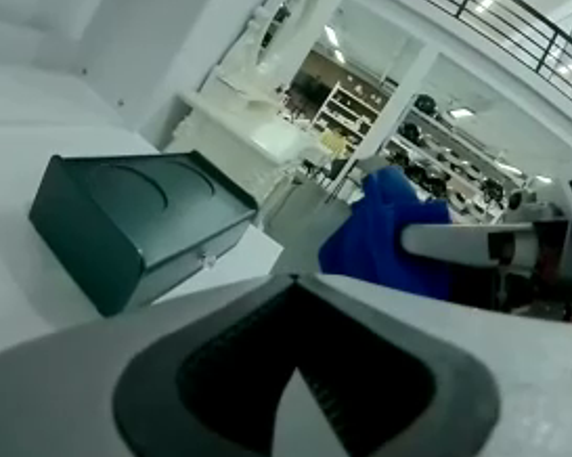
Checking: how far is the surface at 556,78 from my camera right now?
3194 millimeters
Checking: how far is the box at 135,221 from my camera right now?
287 millimeters
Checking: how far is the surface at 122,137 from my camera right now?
532 millimeters
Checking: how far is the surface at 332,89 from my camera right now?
4365 millimeters
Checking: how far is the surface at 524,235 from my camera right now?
212 millimeters
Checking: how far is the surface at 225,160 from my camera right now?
1118 millimeters
